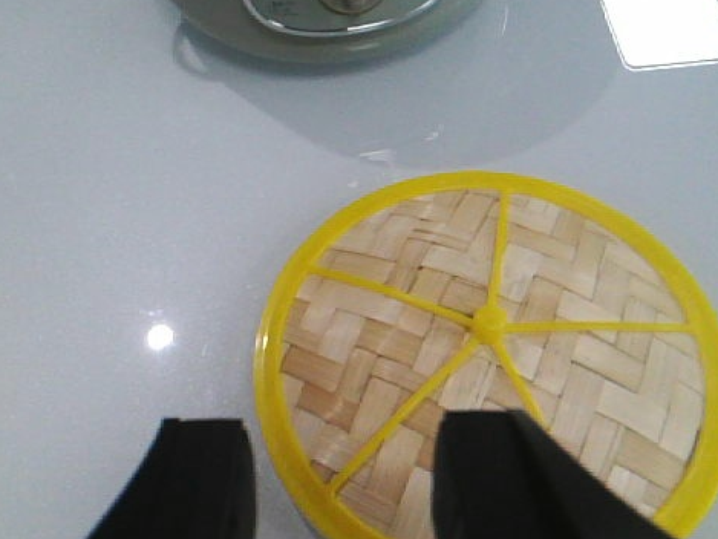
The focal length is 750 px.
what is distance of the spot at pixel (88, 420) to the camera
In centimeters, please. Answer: 37.0 centimeters.
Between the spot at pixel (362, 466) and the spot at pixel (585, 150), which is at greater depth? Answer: The spot at pixel (585, 150).
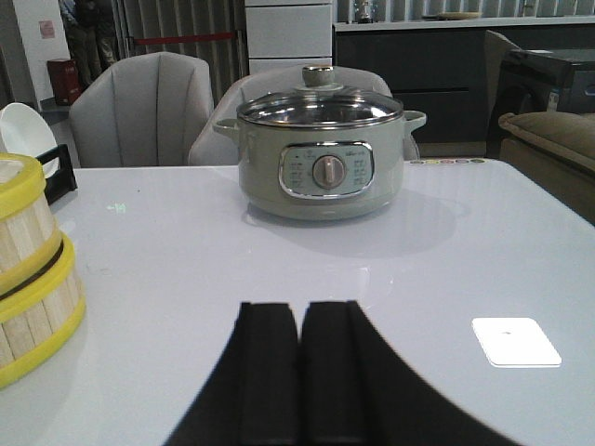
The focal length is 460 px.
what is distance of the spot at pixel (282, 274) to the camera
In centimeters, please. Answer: 51.0 centimeters.
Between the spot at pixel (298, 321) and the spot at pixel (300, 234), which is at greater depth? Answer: The spot at pixel (300, 234).
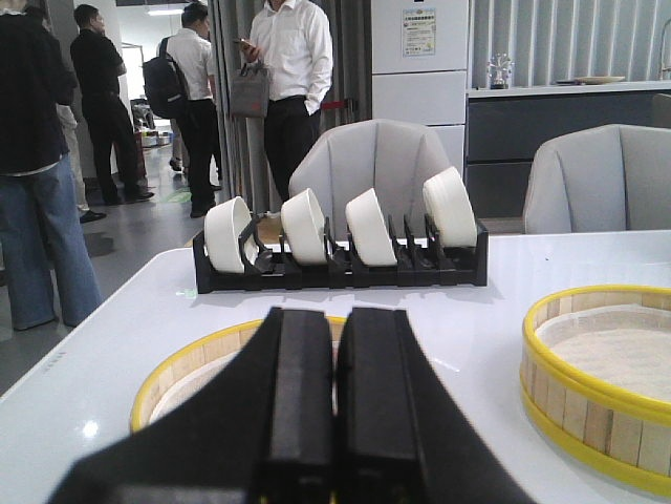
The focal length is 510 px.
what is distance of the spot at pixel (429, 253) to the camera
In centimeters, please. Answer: 78.4 centimeters.
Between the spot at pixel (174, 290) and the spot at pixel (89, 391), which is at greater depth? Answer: The spot at pixel (174, 290).
